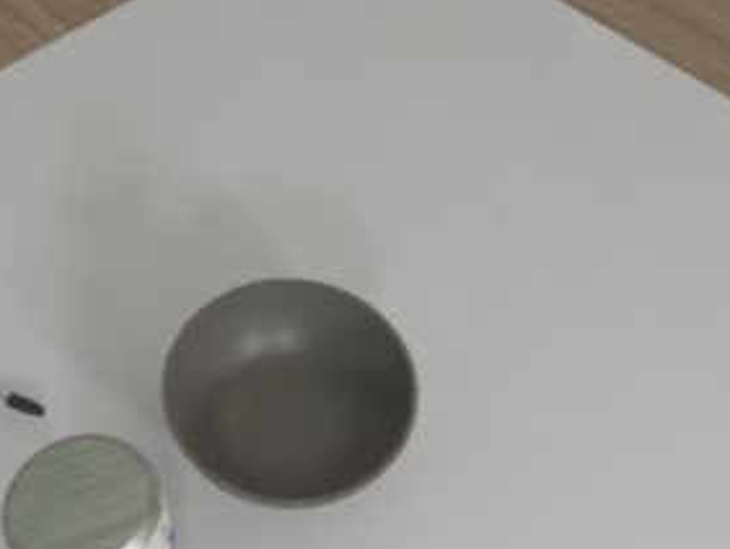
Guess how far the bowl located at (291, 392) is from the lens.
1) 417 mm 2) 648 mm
1
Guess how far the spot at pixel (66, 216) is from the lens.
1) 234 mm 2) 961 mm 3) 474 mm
3
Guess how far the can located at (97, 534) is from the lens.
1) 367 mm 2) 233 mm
2
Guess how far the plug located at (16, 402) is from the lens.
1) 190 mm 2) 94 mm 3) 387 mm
3
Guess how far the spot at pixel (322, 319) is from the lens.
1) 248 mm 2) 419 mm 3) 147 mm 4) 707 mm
2
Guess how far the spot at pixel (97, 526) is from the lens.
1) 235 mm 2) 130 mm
1
